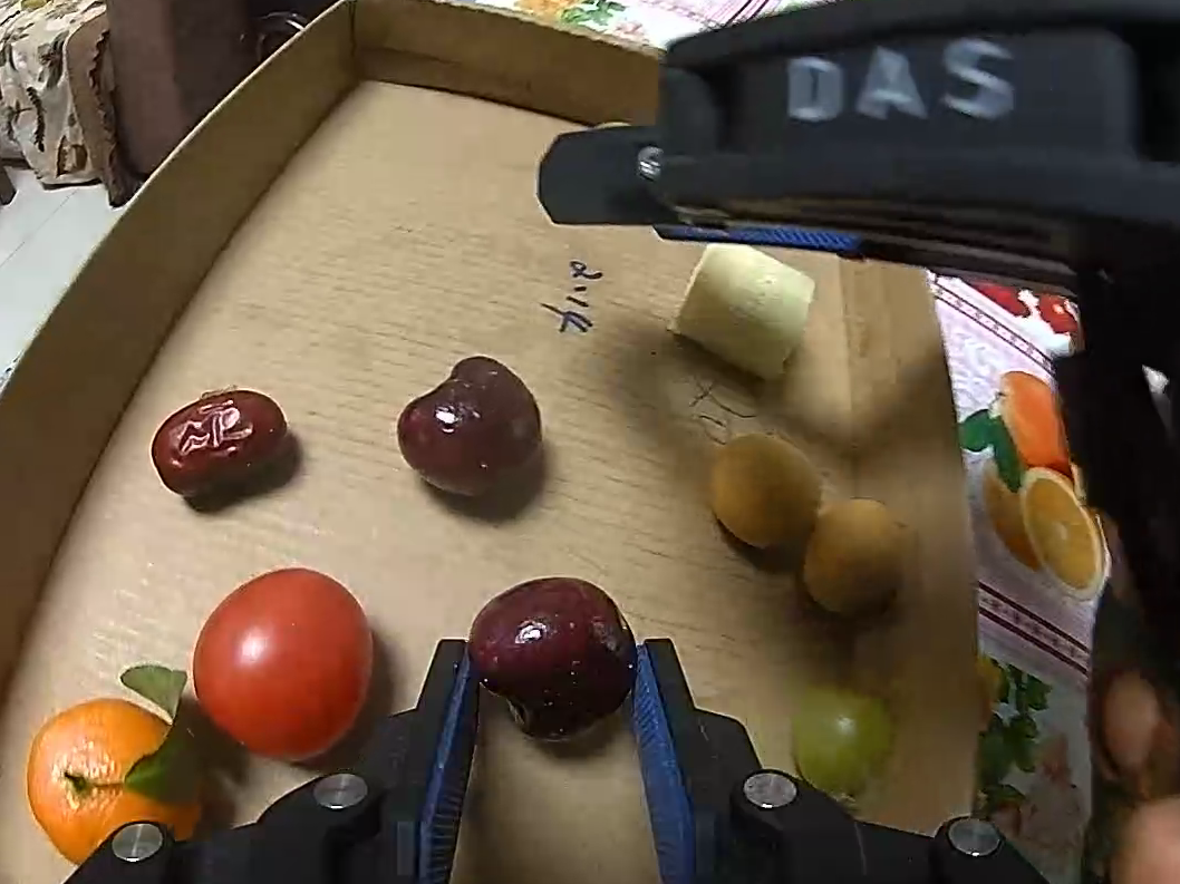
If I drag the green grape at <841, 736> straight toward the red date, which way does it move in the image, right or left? left
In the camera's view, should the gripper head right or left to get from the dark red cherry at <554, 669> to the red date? left
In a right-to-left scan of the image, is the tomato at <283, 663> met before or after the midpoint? after
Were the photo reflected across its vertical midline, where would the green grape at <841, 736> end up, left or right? left
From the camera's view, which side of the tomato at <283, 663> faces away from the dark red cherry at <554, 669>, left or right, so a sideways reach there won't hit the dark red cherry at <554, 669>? left
